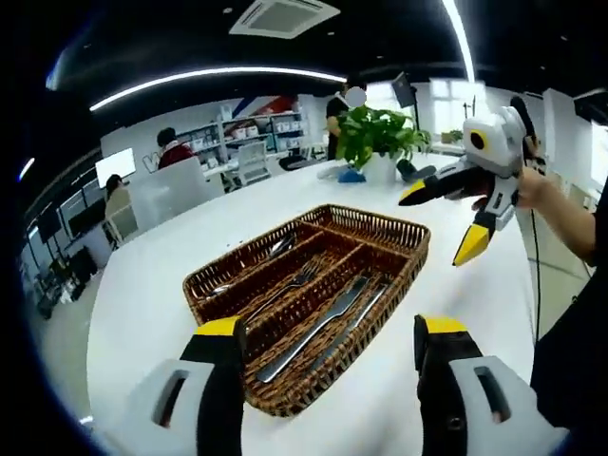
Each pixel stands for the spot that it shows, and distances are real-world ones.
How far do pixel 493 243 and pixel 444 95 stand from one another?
16.426ft

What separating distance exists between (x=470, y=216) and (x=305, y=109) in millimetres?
5752

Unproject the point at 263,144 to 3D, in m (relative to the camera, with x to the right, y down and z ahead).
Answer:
(-0.787, -1.199, 2.435)

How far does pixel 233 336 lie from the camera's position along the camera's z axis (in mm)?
80

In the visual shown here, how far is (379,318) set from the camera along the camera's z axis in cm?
20.3

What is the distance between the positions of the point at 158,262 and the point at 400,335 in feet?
1.918

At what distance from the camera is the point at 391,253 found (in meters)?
0.277

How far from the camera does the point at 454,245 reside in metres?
0.342

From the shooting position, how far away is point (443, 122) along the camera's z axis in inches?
139.20

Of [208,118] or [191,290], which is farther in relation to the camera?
[208,118]

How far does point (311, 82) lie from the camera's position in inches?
169.65

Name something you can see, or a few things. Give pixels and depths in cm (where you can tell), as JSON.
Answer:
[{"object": "potted green plant", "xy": [378, 141], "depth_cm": 61.8}, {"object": "white round table", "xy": [152, 313]}, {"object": "brown wicker cutlery basket", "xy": [281, 397]}, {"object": "fork", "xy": [301, 278], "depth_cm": 31.1}, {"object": "spoon", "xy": [276, 248], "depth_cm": 37.8}]

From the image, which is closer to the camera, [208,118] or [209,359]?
[209,359]

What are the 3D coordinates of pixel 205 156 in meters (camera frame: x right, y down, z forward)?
(-2.661, -1.778, 3.786)

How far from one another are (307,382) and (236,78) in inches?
193.98

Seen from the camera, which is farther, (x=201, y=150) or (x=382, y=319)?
(x=201, y=150)

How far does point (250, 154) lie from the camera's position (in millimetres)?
2347

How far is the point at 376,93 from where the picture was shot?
403.7 cm
